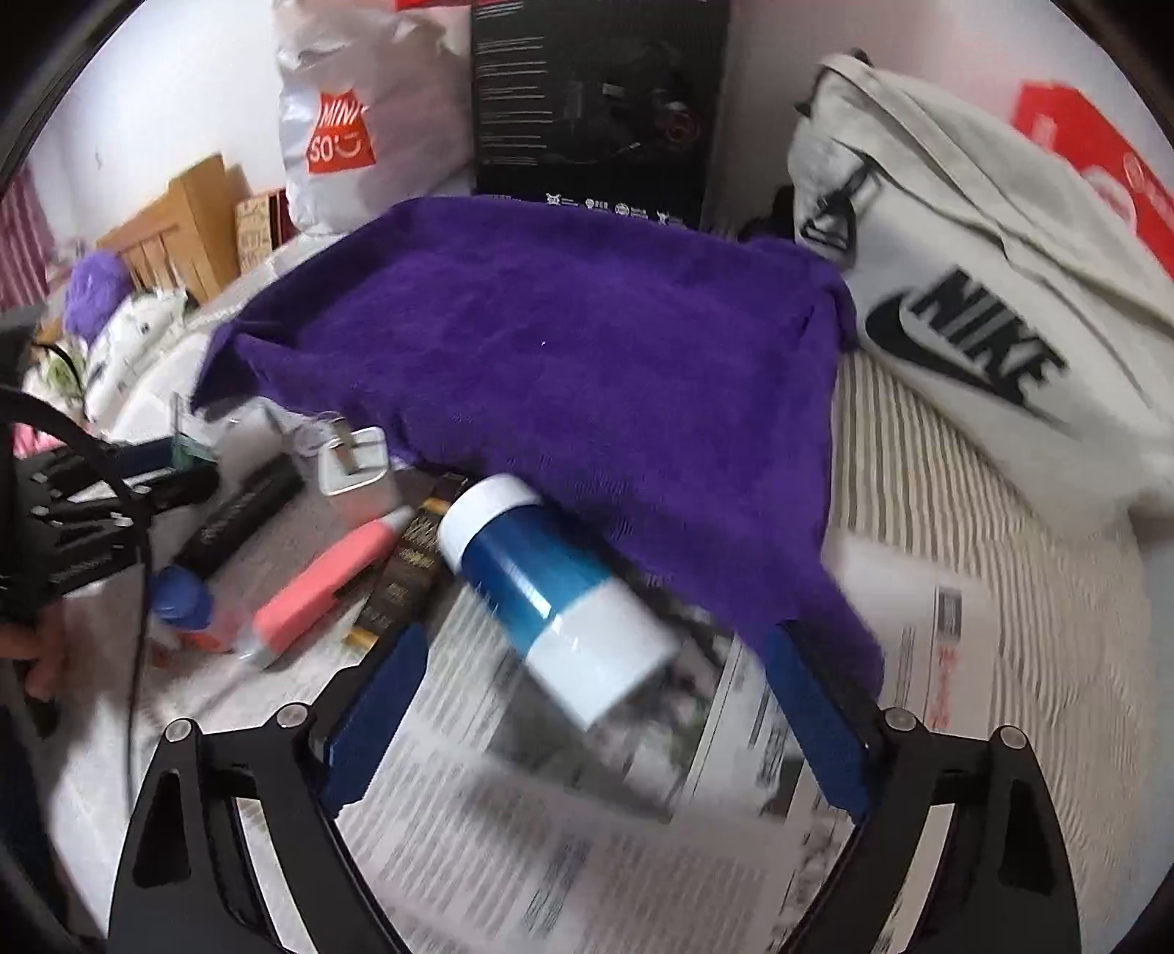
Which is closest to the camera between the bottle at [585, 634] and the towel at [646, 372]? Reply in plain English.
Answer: I'd say the bottle.
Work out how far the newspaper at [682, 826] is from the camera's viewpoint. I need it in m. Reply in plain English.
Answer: Looks like 0.106 meters.
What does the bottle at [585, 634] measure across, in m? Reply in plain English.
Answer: I'd say 0.032 meters.
